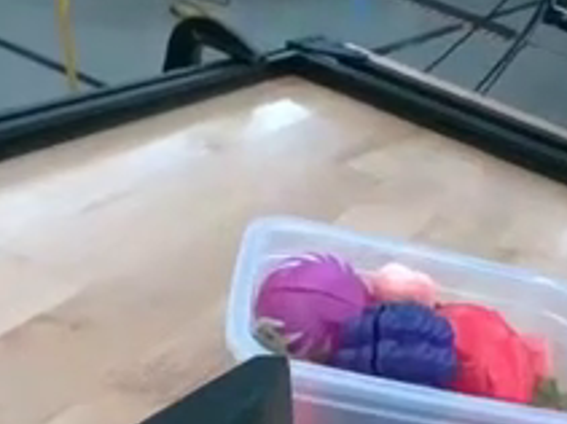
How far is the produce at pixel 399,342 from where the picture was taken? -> Along the camera's viewing axis, the produce at pixel 399,342 is 0.337 metres out.
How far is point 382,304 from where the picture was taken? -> Along the camera's viewing axis, point 382,304 is 0.354 metres out.
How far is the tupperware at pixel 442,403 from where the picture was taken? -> Along the camera's viewing axis, the tupperware at pixel 442,403 is 0.309 metres out.
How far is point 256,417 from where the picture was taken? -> Along the camera's viewing axis, point 256,417 is 0.090 metres out.
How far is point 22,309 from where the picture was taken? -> Along the camera's viewing axis, point 22,309 is 0.397 metres out.
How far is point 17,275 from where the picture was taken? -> Along the camera's viewing axis, point 17,275 is 0.419 metres out.
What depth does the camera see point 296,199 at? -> Relative to the camera, point 296,199 sits at a depth of 0.561 metres.
